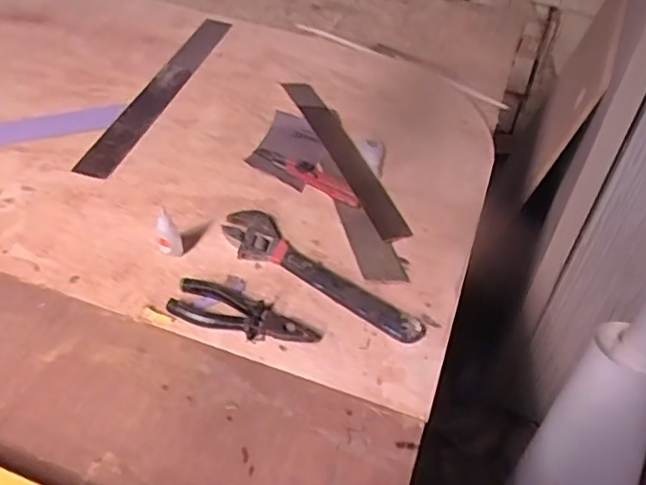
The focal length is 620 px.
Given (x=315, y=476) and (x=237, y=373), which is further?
(x=237, y=373)

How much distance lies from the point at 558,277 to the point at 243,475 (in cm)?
85.1

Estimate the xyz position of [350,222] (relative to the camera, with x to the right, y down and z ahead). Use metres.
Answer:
(0.038, -0.027, 0.846)

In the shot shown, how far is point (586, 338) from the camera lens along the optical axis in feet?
4.373

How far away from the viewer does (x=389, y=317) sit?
0.738 meters

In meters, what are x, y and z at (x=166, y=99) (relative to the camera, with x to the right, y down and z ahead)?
(-0.264, -0.240, 1.041)

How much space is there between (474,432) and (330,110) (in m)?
0.922

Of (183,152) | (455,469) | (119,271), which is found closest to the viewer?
(119,271)

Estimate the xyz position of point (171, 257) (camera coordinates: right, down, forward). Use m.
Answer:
(-0.193, 0.020, 0.790)

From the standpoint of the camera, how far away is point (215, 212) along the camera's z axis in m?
0.854

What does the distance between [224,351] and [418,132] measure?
18.65 inches

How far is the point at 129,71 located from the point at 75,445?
0.645 m

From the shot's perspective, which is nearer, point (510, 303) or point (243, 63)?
point (243, 63)

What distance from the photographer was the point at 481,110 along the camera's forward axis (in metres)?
1.079

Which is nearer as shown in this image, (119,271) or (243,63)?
(119,271)

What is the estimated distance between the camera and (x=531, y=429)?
1527 mm

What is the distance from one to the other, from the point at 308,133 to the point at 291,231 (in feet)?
0.658

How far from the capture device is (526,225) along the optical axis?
1468 millimetres

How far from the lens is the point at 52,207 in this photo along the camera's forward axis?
32.65 inches

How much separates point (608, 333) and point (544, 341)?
1.100 feet

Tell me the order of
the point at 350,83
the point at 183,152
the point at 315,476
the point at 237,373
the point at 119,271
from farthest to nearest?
the point at 350,83 > the point at 183,152 > the point at 119,271 > the point at 237,373 > the point at 315,476

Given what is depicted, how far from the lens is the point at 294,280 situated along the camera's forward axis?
0.779 meters

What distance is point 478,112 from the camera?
106.6cm
